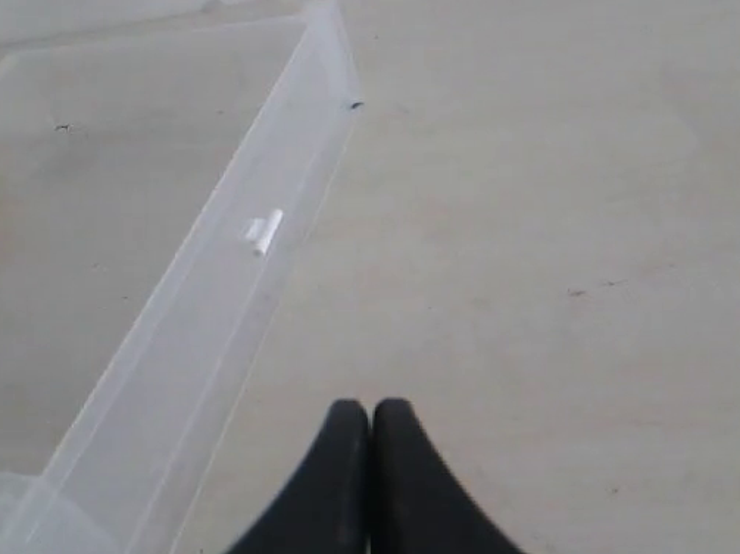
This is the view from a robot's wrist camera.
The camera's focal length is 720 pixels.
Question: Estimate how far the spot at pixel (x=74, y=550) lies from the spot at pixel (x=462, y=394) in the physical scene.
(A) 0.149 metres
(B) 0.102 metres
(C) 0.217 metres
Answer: (A)

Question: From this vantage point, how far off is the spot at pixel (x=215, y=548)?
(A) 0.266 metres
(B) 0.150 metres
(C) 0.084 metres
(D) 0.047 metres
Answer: (A)

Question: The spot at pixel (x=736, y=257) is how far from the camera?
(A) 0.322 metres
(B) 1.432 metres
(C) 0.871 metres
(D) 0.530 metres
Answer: (A)

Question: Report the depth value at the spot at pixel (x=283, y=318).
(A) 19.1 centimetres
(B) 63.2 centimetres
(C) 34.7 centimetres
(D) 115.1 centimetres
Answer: (C)

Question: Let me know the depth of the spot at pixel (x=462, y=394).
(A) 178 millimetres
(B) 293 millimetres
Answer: (B)

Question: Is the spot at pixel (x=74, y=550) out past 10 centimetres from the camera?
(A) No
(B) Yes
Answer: (B)

